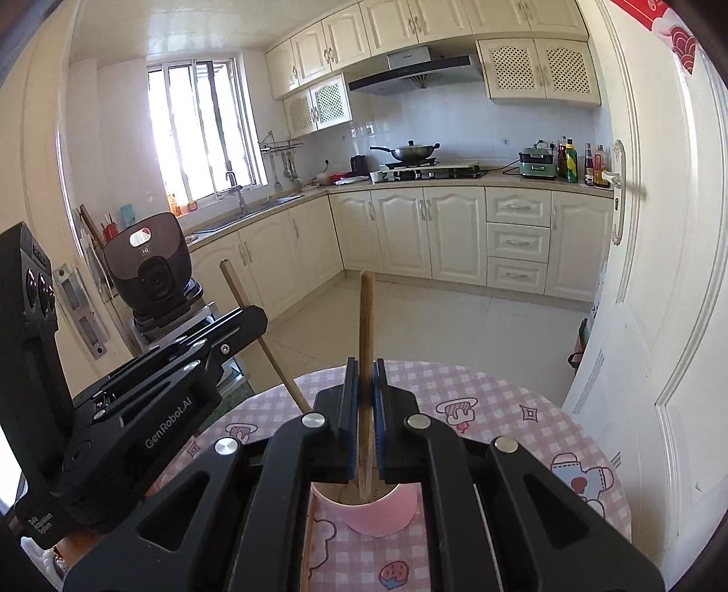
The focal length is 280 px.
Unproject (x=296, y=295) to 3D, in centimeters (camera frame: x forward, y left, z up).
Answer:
(200.0, 47.9, 0.4)

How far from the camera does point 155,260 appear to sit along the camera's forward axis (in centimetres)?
64.7

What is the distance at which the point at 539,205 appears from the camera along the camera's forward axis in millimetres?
1286

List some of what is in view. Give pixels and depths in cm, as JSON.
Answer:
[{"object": "pink checked cloth", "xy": [501, 410], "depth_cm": 29.5}, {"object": "pink cup", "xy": [387, 515], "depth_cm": 16.4}]

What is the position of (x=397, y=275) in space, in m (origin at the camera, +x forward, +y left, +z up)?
(2.147, -0.267, 0.158)

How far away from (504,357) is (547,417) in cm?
112.9

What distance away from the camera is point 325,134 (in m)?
2.401

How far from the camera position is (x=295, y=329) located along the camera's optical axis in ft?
6.064

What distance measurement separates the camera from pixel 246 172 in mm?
2149

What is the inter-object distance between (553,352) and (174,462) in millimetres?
1550

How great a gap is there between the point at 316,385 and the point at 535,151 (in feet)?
5.567

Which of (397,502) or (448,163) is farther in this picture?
(448,163)

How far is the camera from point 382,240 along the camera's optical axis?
2.048 metres

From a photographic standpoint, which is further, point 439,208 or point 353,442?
point 439,208

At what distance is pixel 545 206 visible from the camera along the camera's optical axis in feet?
4.163

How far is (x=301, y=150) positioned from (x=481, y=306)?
2.147 meters

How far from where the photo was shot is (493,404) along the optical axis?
1.005 feet

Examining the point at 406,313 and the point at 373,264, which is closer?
the point at 406,313
